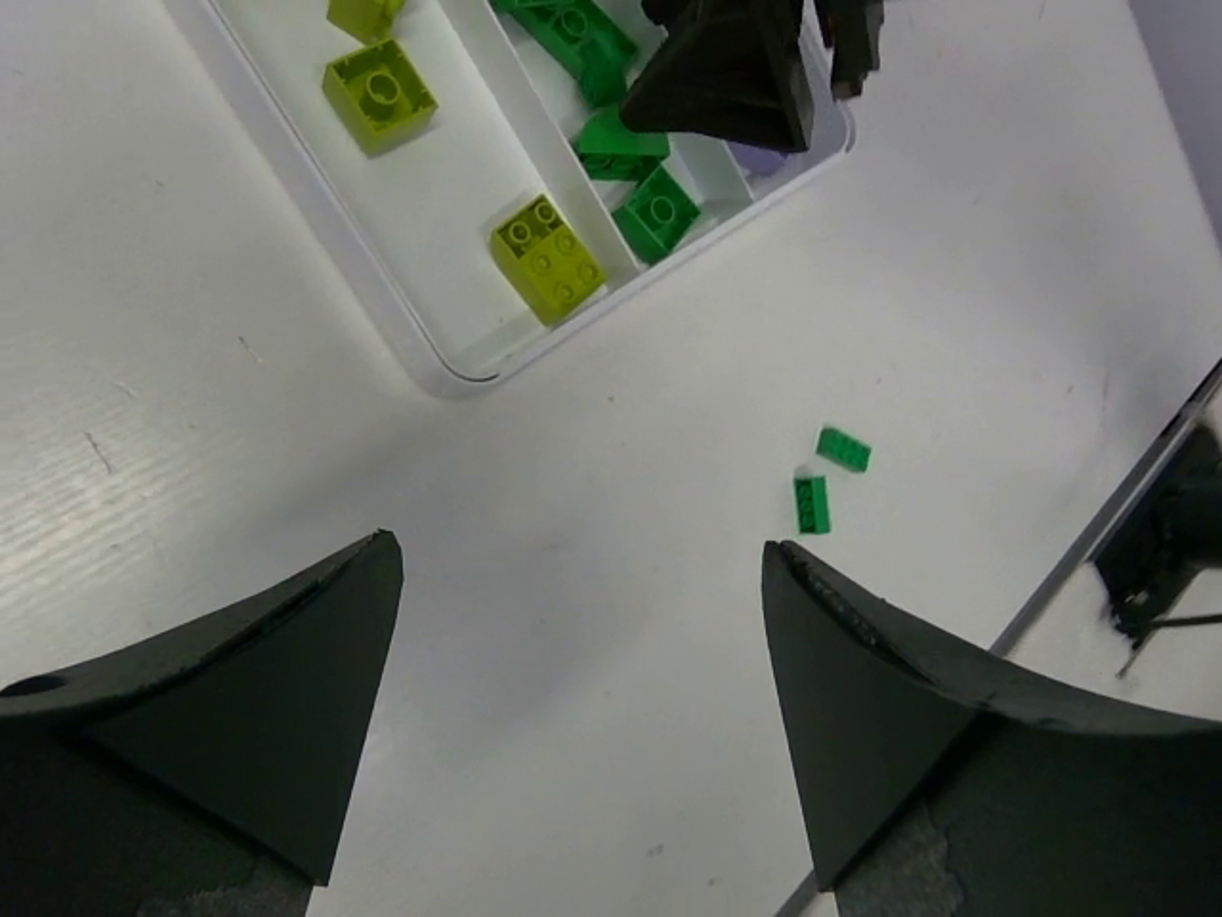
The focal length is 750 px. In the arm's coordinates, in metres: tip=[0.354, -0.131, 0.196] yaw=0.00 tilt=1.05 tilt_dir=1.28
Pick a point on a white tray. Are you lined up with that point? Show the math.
White tray: pixel (405, 218)
Spot straight below the gripper: (399, 542)
Gap right in the picture: about -0.005 m
Gap up in the picture: about 0.139 m
Picture right, in the arm's axes = (cos(yaw), sin(yaw)) = (cos(0.00), sin(0.00)) = (1.000, 0.000)
Picture up, in the arm's axes = (-sin(yaw), cos(yaw)) = (0.000, 1.000)
Move = gap right * picture right + gap up * picture up = -0.005 * (1.000, 0.000) + 0.139 * (0.000, 1.000) = (-0.005, 0.139) m
Goal = tip + move = (0.354, -0.131) + (-0.005, 0.139) = (0.349, 0.008) m
Length of the move = sqrt((-0.005)^2 + 0.139^2) = 0.139 m
Lined up (within 0.02 m)? 0.139 >= 0.02, so no
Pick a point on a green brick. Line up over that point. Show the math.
Green brick: pixel (379, 96)
Spot straight below the gripper: (399, 542)
Gap right in the picture: about -0.020 m
Gap up in the picture: about 0.185 m
Picture right, in the arm's axes = (cos(yaw), sin(yaw)) = (cos(0.00), sin(0.00)) = (1.000, 0.000)
Picture up, in the arm's axes = (-sin(yaw), cos(yaw)) = (0.000, 1.000)
Move = gap right * picture right + gap up * picture up = -0.020 * (1.000, 0.000) + 0.185 * (0.000, 1.000) = (-0.020, 0.185) m
Goal = tip + move = (0.354, -0.131) + (-0.020, 0.185) = (0.334, 0.054) m
Length of the move = sqrt((-0.020)^2 + 0.185^2) = 0.186 m
Lined up already (within 0.02 m)? 0.186 >= 0.02, so no
